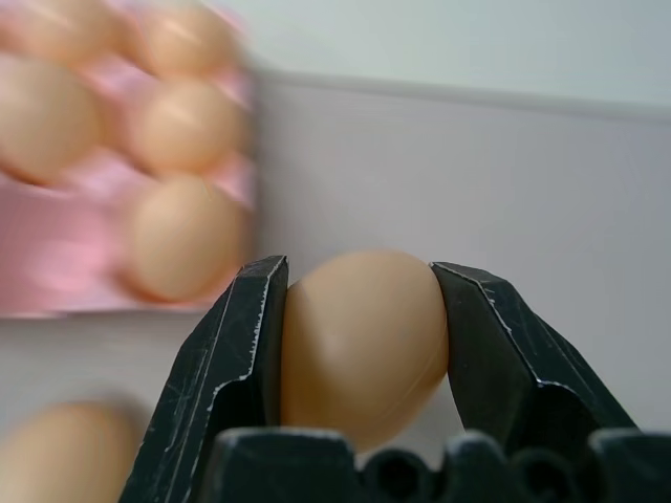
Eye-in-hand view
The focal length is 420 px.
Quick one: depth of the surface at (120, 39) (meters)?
It's 0.167 m away.
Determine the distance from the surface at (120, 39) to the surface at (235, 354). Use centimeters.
~16.4 cm
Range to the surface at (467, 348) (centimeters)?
Around 7.8 cm.
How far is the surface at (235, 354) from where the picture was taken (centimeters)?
That's 6.1 cm.
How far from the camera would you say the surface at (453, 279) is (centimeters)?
Approximately 8.6 cm.
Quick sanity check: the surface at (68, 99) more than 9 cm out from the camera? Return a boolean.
true
